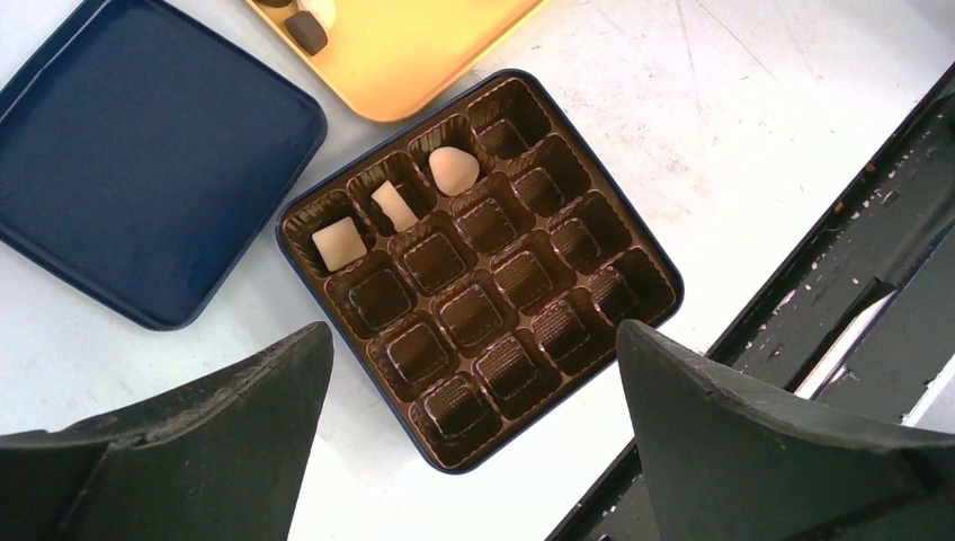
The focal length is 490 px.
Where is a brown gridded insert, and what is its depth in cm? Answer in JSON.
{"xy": [485, 298], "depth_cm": 32.5}
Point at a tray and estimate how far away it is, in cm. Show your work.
Position in the image: (160, 135)
Endpoints: (53, 272), (218, 35)
Apparent size = √((218 - 53)² + (272 - 35)²) = 289 px
True size ≈ 19.3 cm
Distance from the camera = focal length · true size / apparent size = 490 · 19.3 / 289 = 32.7 cm
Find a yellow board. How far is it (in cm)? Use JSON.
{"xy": [405, 44], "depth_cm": 35.0}
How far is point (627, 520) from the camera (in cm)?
32.5
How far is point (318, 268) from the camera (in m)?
0.30
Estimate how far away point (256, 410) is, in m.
0.10
